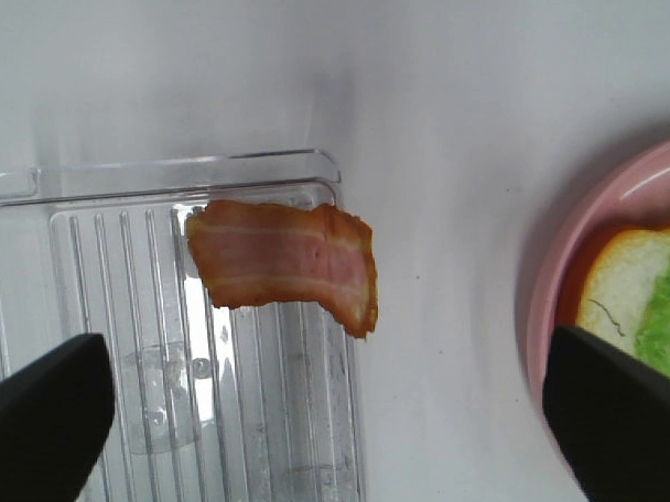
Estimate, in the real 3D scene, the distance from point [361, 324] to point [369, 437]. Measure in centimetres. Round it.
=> 12 cm
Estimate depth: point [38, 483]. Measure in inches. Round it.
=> 4 in
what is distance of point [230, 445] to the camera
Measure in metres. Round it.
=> 0.27 m
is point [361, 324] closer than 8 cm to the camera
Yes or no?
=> No
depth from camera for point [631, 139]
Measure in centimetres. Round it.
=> 27 cm
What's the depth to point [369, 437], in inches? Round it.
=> 11 in
